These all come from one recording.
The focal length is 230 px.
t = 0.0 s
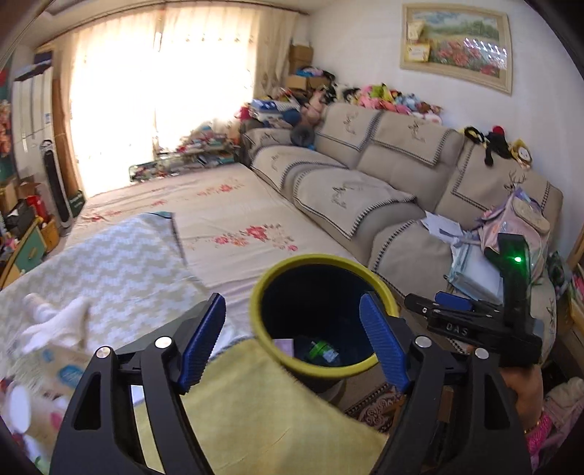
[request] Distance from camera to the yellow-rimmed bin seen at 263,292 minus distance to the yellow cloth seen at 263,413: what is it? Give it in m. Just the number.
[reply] 0.18
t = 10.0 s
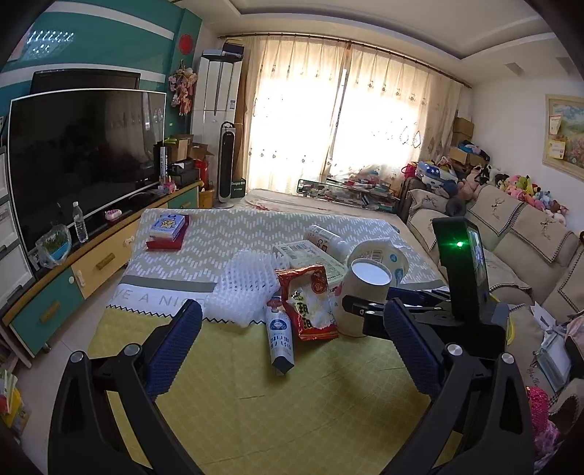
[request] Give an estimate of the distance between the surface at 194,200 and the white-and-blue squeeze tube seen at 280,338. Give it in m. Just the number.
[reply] 2.06
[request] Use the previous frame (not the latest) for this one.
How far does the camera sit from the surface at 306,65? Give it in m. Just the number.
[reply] 2.16
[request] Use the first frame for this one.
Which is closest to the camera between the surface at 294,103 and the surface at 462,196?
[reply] surface at 462,196
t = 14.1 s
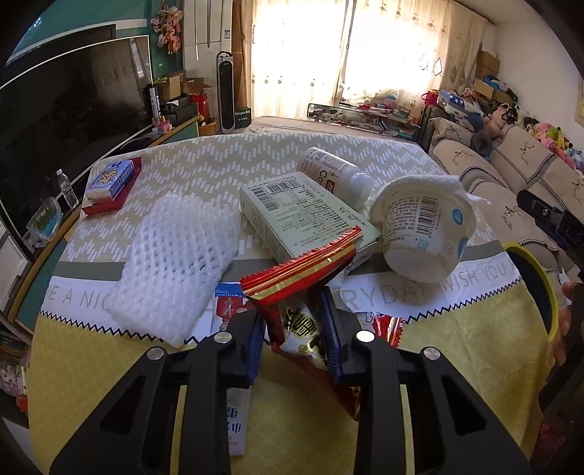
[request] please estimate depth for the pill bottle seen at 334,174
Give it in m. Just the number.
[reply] 0.22
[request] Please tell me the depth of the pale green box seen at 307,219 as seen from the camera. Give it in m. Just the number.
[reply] 0.18
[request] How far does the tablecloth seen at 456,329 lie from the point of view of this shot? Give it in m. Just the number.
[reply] 0.15
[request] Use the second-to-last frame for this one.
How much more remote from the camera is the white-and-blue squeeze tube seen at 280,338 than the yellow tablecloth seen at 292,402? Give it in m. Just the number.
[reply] 0.04
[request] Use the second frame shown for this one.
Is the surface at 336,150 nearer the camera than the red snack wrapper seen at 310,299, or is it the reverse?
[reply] red snack wrapper seen at 310,299
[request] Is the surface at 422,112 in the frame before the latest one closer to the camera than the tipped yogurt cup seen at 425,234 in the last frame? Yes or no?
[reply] No.
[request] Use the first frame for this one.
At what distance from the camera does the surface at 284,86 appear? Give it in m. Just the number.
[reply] 2.31
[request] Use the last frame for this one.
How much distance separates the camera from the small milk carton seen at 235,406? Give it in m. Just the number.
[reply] 0.10
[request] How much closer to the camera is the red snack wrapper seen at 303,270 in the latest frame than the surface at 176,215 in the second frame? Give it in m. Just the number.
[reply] 0.33
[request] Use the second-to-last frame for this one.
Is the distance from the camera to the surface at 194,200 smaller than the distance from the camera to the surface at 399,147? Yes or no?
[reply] Yes.
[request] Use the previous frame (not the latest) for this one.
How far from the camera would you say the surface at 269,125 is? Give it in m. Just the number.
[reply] 2.57
